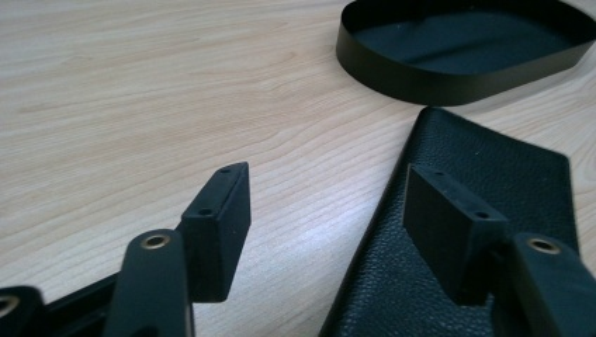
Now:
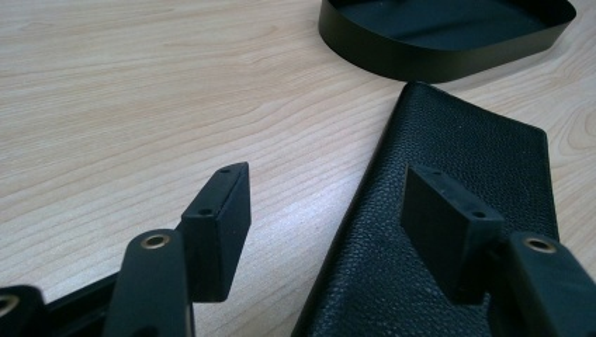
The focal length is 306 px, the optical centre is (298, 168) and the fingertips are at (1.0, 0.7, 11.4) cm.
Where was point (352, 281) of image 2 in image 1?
[365, 313]
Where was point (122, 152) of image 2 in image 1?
[150, 179]
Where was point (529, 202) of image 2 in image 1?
[550, 233]
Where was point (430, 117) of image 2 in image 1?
[446, 143]
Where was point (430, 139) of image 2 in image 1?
[446, 166]
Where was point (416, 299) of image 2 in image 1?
[430, 333]
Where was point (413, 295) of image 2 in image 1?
[427, 329]
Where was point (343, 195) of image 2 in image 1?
[359, 222]
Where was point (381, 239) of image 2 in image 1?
[395, 270]
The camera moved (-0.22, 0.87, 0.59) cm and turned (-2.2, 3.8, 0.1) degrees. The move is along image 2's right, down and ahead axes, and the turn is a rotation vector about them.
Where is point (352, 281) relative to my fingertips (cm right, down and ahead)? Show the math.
Same point in image 1: (365, 313)
Lens distortion: small
With the camera's turn undone = (365, 313) rotated by (2.2, -3.8, -0.1) degrees = (343, 297)
Disparity in y = 297 - 281 = 16 px
Pixels from centre = 297 - 168 = 129 px
Depth = (focal length * move down - pixels from centre * move ahead) / disparity = (306 * 0.87 - 129 * 0.59) / 16 = (266.22 - 76.11) / 16 = 190.11 / 16 = 11.9 cm
Right of the camera = (x - centre x) * depth / focal length = (352 - 298) * 11.9 / 306 = 2.1 cm
Down from the camera = (y - centre y) * depth / focal length = (281 - 168) * 11.9 / 306 = 4.4 cm
Offset = (right, down, depth) - fingertips = (2.1, 4.4, 11.9) - (1.0, 0.7, 11.4) = (1.1, 3.7, 0.5) cm
Would closing now pinch that exact spot? no
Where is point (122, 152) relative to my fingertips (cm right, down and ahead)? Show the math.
Same point in image 1: (150, 179)
Lens distortion: small
With the camera's turn undone = (150, 179) rotated by (2.2, -3.8, -0.1) degrees = (124, 168)
Disparity in y = 168 - 152 = 16 px
Pixels from centre = 168 - 168 = 0 px
Depth = (focal length * move down - pixels from centre * move ahead) / disparity = (306 * 0.87 - 0 * 0.59) / 16 = (266.22 - 0) / 16 = 266.22 / 16 = 16.6 cm
Right of the camera = (x - centre x) * depth / focal length = (122 - 298) * 16.6 / 306 = -9.5 cm
Down from the camera = (y - centre y) * depth / focal length = (152 - 168) * 16.6 / 306 = -0.9 cm
Offset = (right, down, depth) - fingertips = (-9.5, -0.9, 16.6) - (1.0, 0.7, 11.4) = (-10.5, -1.6, 5.2) cm
Would closing now pinch that exact spot? no
